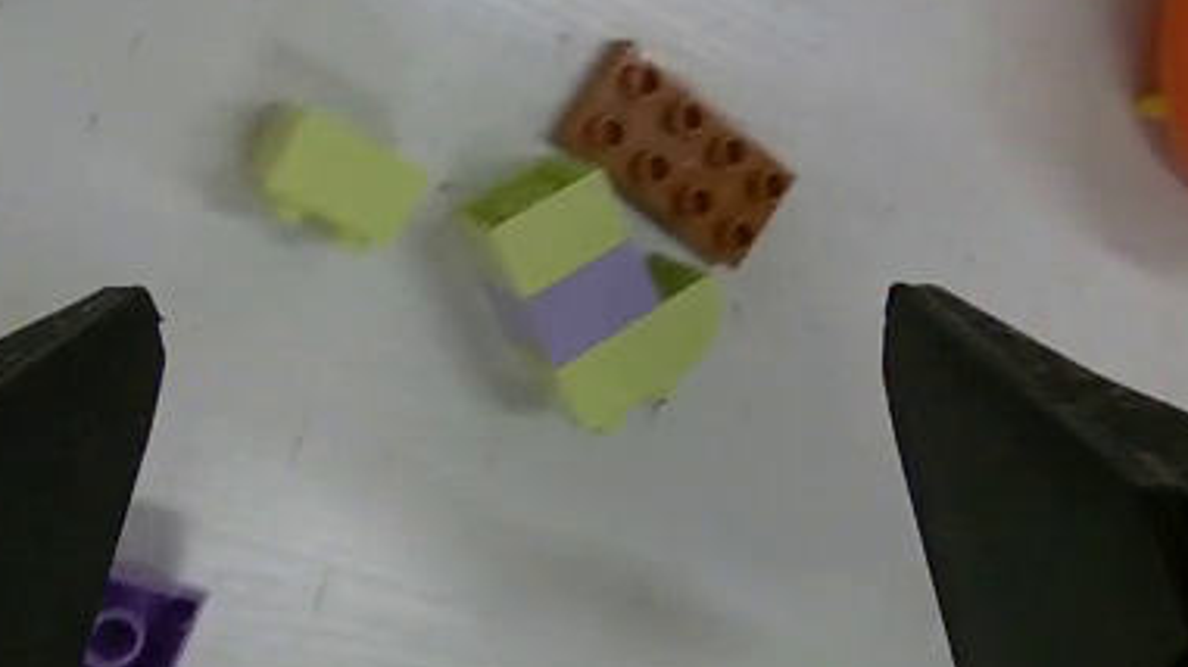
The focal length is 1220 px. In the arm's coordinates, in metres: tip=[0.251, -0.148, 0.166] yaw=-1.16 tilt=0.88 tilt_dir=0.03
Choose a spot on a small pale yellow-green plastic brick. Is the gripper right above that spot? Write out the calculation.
Small pale yellow-green plastic brick: pixel (325, 176)
Going straight down, the gripper lands at: (300, 209)
Gap right in the picture ≈ 0.005 m
Gap up in the picture ≈ 0.007 m
Picture right, in the arm's axes = (cos(yaw), sin(yaw)) = (cos(-1.16), sin(-1.16)) = (0.399, -0.917)
Picture up, in the arm's axes = (-sin(yaw), cos(yaw)) = (0.917, 0.399)
Move = gap right × picture right + gap up × picture up = 0.005 × (0.399, -0.917) + 0.007 × (0.917, 0.399) = (0.008, -0.002) m
Goal = tip + move = (0.251, -0.148) + (0.008, -0.002) = (0.259, -0.150) m
Length of the move = √(0.008² + (-0.002)²) = 0.008 m
Lined up (within 0.02 m)? 0.008 < 0.02, so yes
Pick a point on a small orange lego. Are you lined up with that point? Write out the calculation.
Small orange lego: pixel (637, 123)
Going straight down, the gripper lands at: (300, 209)
Gap right in the picture ≈ 0.092 m
Gap up in the picture ≈ 0.016 m
Picture right, in the arm's axes = (cos(yaw), sin(yaw)) = (cos(-1.16), sin(-1.16)) = (0.399, -0.917)
Picture up, in the arm's axes = (-sin(yaw), cos(yaw)) = (0.917, 0.399)
Move = gap right × picture right + gap up × picture up = 0.092 × (0.399, -0.917) + 0.016 × (0.917, 0.399) = (0.051, -0.078) m
Goal = tip + move = (0.251, -0.148) + (0.051, -0.078) = (0.302, -0.226) m
Length of the move = √(0.051² + (-0.078)²) = 0.093 m
Lined up (within 0.02 m)? 0.093 ≥ 0.02, so no
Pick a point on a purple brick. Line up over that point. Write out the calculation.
Purple brick: pixel (148, 615)
Going straight down, the gripper lands at: (300, 209)
Gap right in the picture ≈ -0.034 m
Gap up in the picture ≈ -0.091 m
Picture right, in the arm's axes = (cos(yaw), sin(yaw)) = (cos(-1.16), sin(-1.16)) = (0.399, -0.917)
Picture up, in the arm's axes = (-sin(yaw), cos(yaw)) = (0.917, 0.399)
Move = gap right × picture right + gap up × picture up = -0.034 × (0.399, -0.917) + (-0.091) × (0.917, 0.399) = (-0.097, -0.005) m
Goal = tip + move = (0.251, -0.148) + (-0.097, -0.005) = (0.154, -0.153) m
Length of the move = √((-0.097)² + (-0.005)²) = 0.097 m
Lined up before moving (within 0.02 m)? 0.097 ≥ 0.02, so no
